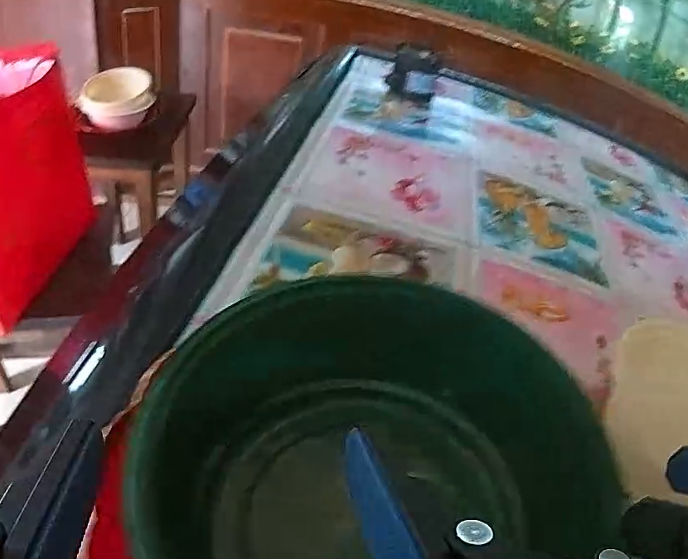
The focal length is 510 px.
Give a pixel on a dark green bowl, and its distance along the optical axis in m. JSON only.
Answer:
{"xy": [298, 515], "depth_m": 0.175}

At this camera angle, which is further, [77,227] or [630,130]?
[630,130]

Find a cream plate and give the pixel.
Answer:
(685, 399)

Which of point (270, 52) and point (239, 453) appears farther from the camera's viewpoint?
point (270, 52)

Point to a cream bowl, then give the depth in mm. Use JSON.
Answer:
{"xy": [117, 96], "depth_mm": 912}

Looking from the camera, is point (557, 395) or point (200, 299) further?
point (200, 299)

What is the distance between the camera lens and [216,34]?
1302mm

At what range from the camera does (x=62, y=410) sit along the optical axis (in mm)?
211

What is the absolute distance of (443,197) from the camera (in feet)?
1.395

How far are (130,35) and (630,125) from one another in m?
1.418

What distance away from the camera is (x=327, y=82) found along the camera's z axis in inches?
22.54

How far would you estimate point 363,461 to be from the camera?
0.105 metres

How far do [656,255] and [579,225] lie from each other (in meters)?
0.100

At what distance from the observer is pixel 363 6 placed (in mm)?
1194

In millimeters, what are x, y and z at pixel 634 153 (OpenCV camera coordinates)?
(447, -189, 665)

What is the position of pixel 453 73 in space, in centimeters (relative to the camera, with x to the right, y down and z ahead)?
(17.3, -29.8, 70.0)

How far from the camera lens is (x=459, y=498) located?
202 millimetres

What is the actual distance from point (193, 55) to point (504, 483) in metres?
1.451

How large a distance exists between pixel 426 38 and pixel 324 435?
4.108ft

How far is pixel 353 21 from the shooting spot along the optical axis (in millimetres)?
1227
